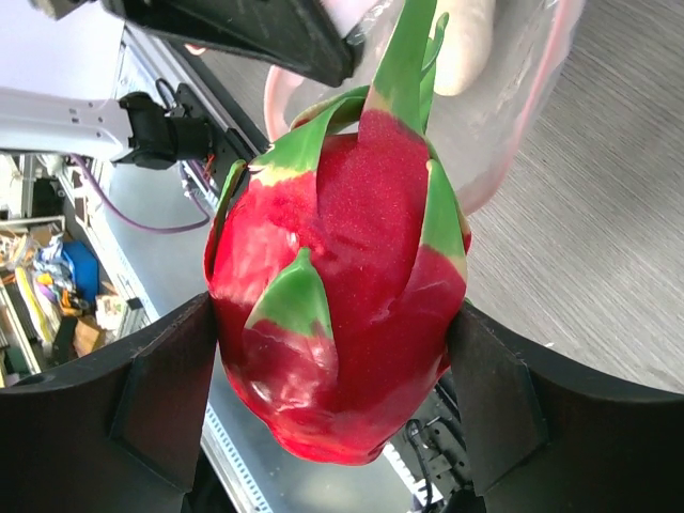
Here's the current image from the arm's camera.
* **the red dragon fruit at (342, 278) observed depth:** 4.5 inches
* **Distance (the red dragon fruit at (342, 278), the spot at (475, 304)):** 12.8 inches
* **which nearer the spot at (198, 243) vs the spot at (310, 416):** The spot at (310, 416)
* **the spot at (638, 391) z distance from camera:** 2.7 inches
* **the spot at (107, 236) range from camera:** 38.4 inches
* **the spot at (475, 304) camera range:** 16.1 inches
